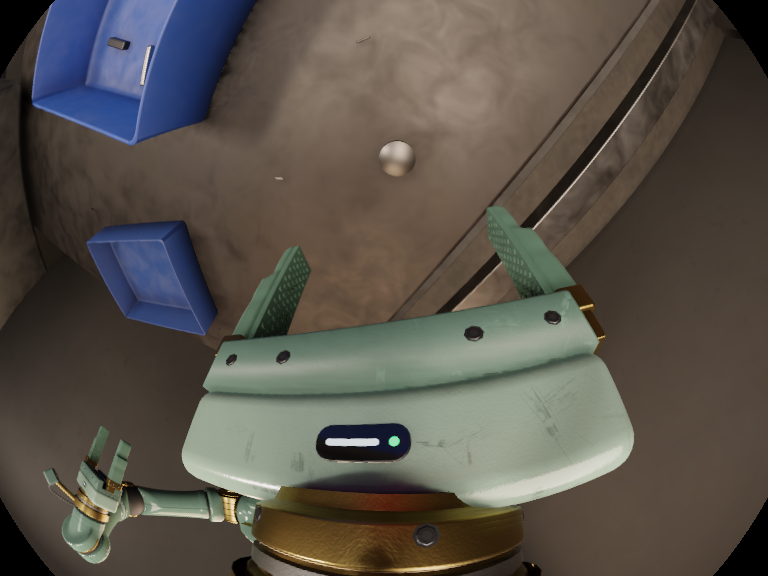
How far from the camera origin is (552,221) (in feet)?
1.048

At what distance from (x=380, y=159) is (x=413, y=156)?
36 millimetres

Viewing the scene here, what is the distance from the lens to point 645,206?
81.1 centimetres

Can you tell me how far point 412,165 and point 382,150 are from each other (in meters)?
0.037

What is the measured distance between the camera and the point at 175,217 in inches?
12.15

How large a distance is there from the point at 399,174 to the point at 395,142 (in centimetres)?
3.7

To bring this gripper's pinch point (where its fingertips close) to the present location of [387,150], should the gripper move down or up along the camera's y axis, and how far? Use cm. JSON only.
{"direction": "up", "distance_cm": 11.7}

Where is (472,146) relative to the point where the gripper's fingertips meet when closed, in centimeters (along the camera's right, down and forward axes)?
(9.4, -13.0, 10.4)

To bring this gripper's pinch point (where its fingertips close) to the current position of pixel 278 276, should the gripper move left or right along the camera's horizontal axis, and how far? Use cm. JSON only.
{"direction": "left", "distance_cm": 6.0}

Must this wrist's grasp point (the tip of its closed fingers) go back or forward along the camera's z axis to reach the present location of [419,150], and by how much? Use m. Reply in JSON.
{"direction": "forward", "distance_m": 0.111}

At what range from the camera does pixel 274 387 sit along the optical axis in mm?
60

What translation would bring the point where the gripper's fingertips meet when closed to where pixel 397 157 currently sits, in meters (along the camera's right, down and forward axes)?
(0.009, -0.110, 0.106)

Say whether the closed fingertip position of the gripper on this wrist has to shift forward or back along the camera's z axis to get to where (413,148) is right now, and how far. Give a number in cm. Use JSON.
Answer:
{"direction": "forward", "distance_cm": 11.0}

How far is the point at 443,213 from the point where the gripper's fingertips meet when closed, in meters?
0.185

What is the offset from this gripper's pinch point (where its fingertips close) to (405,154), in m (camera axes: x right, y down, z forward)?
(0.018, -0.113, 0.104)

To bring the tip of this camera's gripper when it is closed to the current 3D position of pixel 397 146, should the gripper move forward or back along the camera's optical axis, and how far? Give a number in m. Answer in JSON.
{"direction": "forward", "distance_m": 0.100}

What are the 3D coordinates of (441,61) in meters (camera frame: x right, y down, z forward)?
(0.059, -0.231, 0.194)

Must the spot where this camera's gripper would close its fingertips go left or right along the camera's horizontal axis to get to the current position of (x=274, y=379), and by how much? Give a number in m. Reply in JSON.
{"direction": "left", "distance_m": 0.034}

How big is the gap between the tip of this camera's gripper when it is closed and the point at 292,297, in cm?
6.5

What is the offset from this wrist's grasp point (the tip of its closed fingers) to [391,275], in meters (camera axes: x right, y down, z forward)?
(0.006, 0.010, 0.223)
